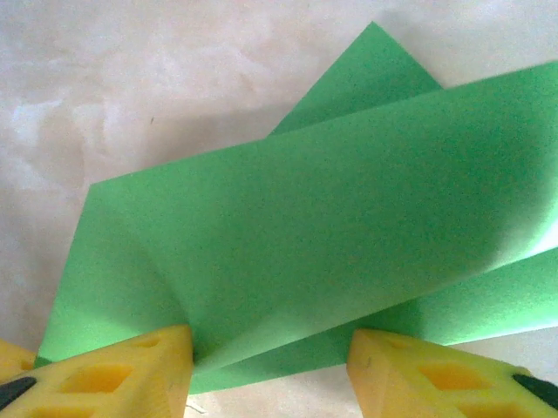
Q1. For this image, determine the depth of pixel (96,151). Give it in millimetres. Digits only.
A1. 108

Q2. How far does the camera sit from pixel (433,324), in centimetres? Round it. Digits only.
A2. 8

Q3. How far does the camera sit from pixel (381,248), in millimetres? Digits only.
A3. 74

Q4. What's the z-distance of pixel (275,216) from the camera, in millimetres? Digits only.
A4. 79

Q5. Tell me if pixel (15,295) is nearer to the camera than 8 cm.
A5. No.

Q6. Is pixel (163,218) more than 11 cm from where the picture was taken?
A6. No.

